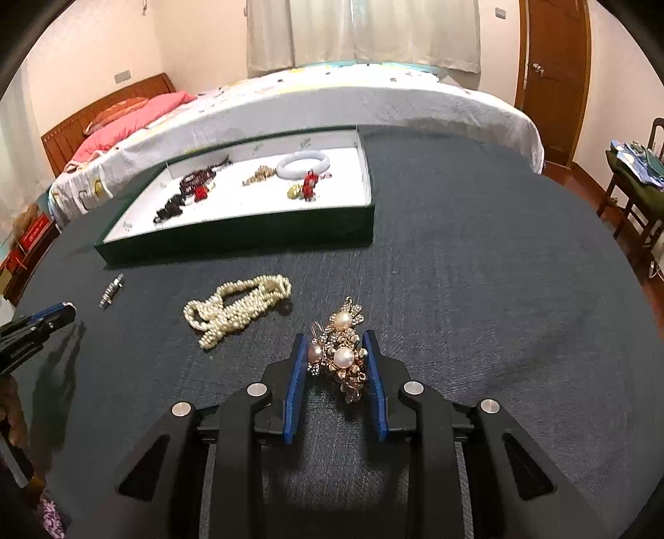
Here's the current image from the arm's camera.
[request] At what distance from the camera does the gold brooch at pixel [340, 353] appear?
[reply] 10.6 centimeters.
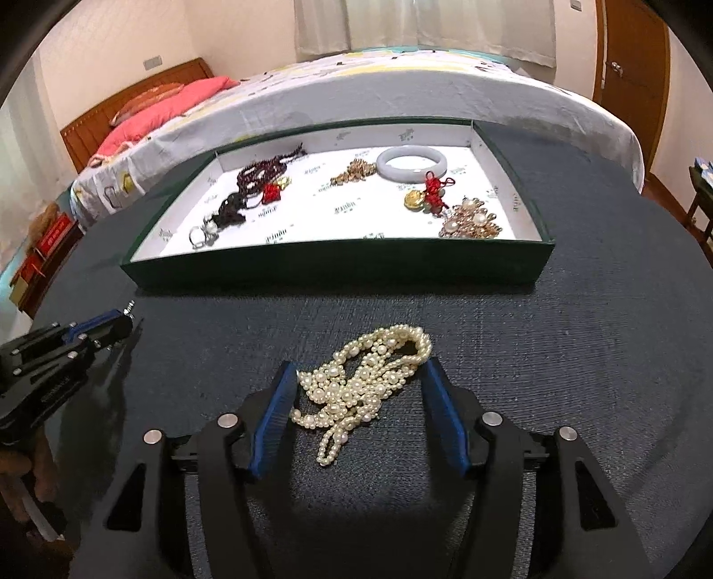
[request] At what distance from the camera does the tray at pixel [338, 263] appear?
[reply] 14.8 centimeters.
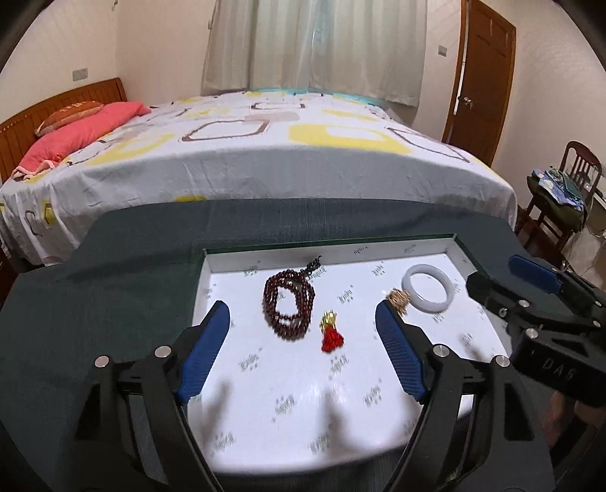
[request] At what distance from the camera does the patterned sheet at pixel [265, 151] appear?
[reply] 39.2 centimeters.
